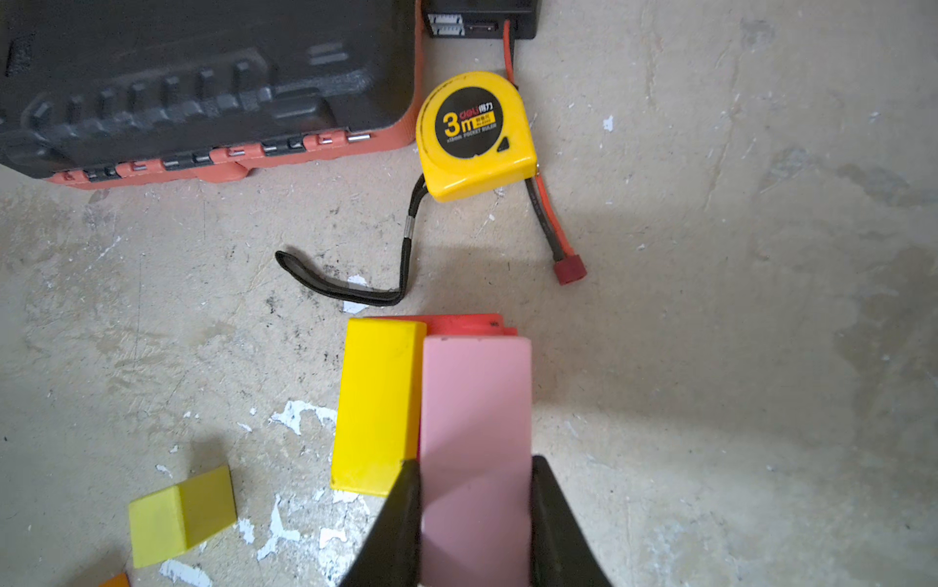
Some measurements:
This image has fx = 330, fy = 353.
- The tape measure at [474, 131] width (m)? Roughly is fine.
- Approx. 0.06 meters.
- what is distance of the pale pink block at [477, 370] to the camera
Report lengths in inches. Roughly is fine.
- Approx. 3 inches.
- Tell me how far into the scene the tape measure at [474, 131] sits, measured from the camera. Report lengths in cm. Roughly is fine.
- Approx. 16 centimeters.
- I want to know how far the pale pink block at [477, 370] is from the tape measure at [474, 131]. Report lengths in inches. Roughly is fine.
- Approx. 5 inches.
